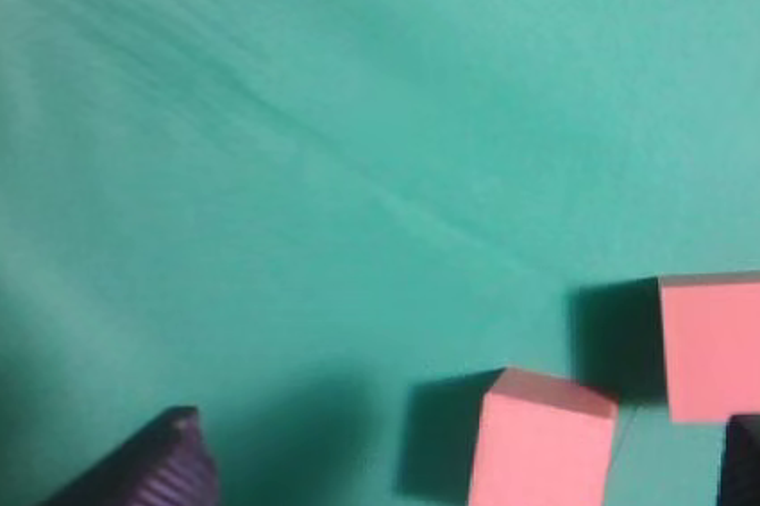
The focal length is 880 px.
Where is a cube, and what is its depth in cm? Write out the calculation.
Pixel: (542, 458)
Edge pixels: (477, 444), (607, 467)
Size in pixels = sqrt((607 - 477)^2 + (467 - 444)^2) = 132 px
True size: about 2.9 cm
Depth = focal length * true size / size in pixels = 880 * 2.9 / 132 = 19.3 cm
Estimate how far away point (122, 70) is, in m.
0.257
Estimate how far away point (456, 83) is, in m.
0.235
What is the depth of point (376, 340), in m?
0.238
